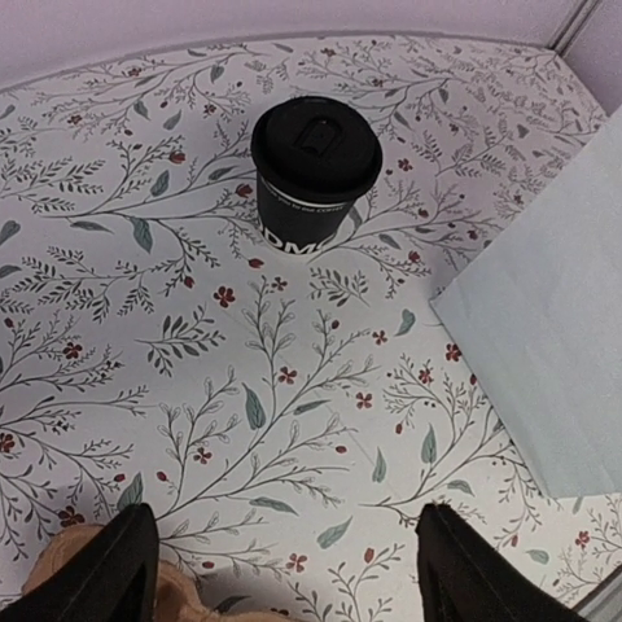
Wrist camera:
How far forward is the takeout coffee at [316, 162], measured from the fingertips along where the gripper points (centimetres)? 21.1 centimetres or so.
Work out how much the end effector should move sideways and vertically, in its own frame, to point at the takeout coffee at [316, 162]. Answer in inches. You'd move 0.7 inches to the right and 2.1 inches up.
